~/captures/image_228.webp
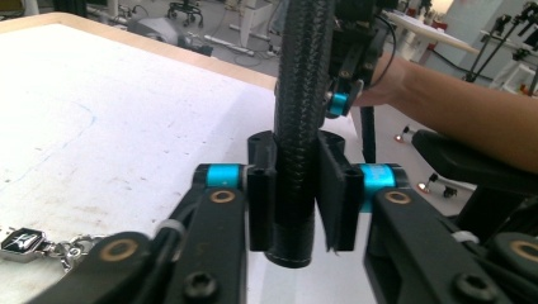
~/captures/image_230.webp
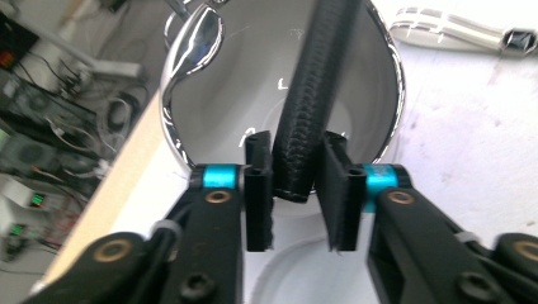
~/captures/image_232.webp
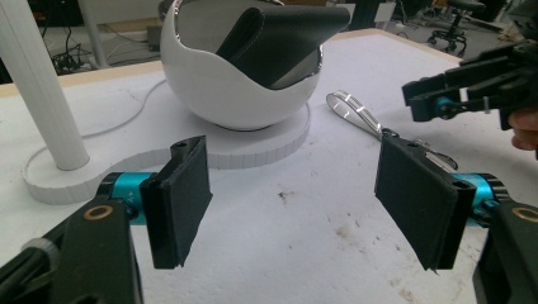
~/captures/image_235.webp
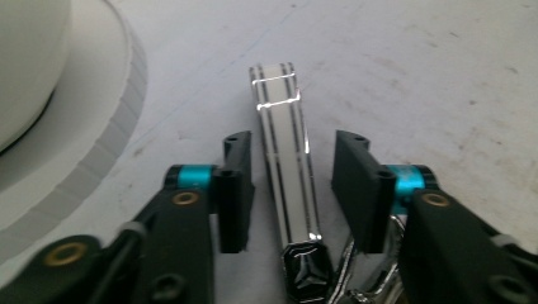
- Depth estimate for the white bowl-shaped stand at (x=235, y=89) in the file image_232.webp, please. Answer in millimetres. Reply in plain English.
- The z-distance from the camera to the white bowl-shaped stand at (x=235, y=89) in the file image_232.webp is 192 millimeters.
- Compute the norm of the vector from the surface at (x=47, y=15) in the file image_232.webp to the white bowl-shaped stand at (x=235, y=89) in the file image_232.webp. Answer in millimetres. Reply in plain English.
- The direct distance between the surface at (x=47, y=15) in the file image_232.webp and the white bowl-shaped stand at (x=235, y=89) in the file image_232.webp works out to 2630 millimeters.
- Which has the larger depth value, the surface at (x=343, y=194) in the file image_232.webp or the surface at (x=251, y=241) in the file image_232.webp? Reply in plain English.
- Between the surface at (x=343, y=194) in the file image_232.webp and the surface at (x=251, y=241) in the file image_232.webp, the object deeper in the scene is the surface at (x=343, y=194) in the file image_232.webp.
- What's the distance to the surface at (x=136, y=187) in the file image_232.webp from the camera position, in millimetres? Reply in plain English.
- In camera coordinates, the surface at (x=136, y=187) in the file image_232.webp has a depth of 80 millimeters.
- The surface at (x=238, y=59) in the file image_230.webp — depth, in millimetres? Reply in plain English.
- In camera coordinates, the surface at (x=238, y=59) in the file image_230.webp has a depth of 187 millimeters.
